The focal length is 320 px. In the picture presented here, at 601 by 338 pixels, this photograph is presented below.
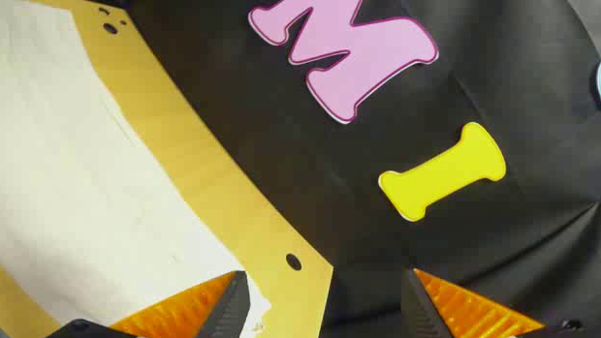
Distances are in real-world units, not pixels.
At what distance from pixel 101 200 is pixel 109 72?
0.43 metres

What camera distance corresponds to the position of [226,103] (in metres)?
0.80

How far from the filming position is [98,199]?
41.0 centimetres

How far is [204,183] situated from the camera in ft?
2.31

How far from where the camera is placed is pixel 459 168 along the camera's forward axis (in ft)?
2.23

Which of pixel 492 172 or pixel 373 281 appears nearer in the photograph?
pixel 492 172

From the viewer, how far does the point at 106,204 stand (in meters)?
0.42

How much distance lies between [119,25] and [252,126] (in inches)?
24.50

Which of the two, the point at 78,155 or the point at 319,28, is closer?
the point at 78,155

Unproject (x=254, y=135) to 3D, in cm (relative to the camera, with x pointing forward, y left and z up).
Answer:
(81.5, 12.3, 10.1)

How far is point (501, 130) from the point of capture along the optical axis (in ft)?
2.00

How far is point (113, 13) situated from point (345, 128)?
2.977 ft

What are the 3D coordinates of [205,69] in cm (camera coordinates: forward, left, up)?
(77.7, 26.2, 30.0)

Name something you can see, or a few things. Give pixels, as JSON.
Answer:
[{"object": "white cloth", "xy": [43, 161]}]

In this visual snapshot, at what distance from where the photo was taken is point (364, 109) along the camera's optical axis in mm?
695

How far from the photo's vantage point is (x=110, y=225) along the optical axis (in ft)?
1.31

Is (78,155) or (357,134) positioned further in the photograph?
(357,134)

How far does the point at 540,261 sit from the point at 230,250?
80.9 centimetres
